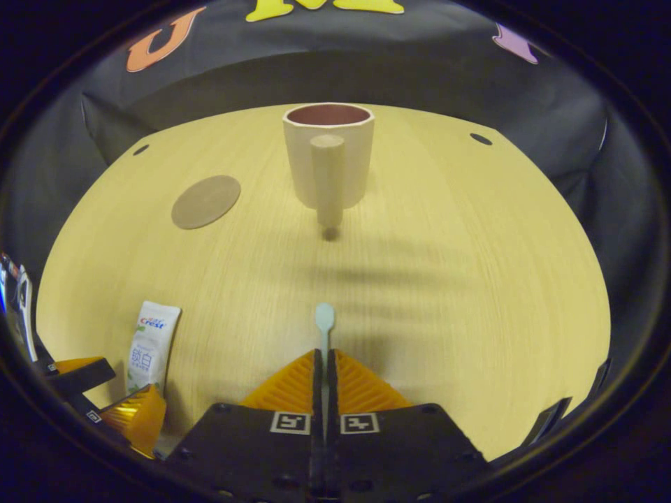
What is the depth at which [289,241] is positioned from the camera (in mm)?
196

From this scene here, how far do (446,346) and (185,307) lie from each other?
0.219 meters

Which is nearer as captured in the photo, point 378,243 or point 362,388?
point 362,388

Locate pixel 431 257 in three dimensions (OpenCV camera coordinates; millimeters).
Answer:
(87, 6, 189)

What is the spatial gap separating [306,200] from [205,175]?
0.562 ft

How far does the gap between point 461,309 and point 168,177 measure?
431mm

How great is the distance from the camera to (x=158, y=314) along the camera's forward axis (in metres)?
0.141

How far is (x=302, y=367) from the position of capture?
0.112 meters

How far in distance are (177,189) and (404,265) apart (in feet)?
1.006

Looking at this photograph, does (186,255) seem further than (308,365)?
Yes

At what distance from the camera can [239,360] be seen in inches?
5.31

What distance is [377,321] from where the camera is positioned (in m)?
0.156

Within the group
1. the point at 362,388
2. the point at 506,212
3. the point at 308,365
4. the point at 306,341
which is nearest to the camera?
the point at 362,388

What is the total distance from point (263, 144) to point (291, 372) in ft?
1.121

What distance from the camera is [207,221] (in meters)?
0.209

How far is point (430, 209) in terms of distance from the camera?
22.4 centimetres

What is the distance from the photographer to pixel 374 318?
15.8 centimetres

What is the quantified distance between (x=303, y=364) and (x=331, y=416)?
0.170 feet

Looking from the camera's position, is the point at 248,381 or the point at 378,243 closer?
the point at 248,381

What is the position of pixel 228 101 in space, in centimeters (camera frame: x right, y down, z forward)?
(-26.9, -44.1, 39.6)

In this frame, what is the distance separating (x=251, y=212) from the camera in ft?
0.711

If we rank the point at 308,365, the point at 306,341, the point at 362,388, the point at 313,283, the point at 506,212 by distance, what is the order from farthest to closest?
1. the point at 506,212
2. the point at 313,283
3. the point at 306,341
4. the point at 308,365
5. the point at 362,388

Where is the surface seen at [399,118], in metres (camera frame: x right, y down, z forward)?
(0.136, -0.317, 0.375)
